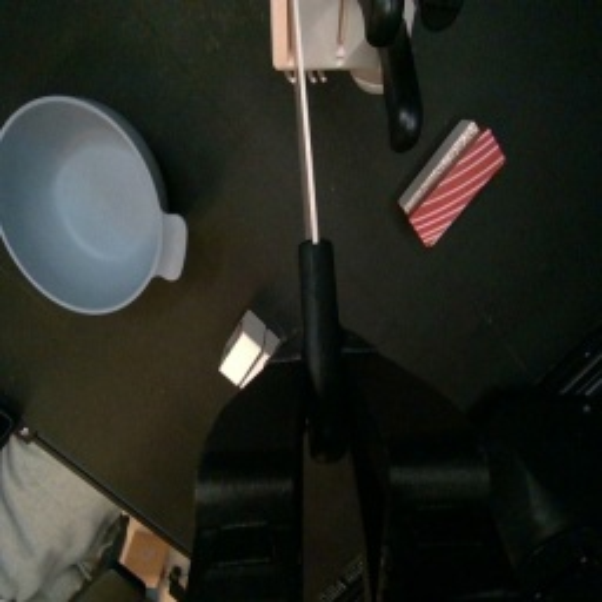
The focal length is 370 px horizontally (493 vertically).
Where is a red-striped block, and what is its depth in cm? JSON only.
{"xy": [483, 158], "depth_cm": 28.1}
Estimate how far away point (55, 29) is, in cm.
27.7
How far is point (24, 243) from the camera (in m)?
0.282
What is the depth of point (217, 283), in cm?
34.1
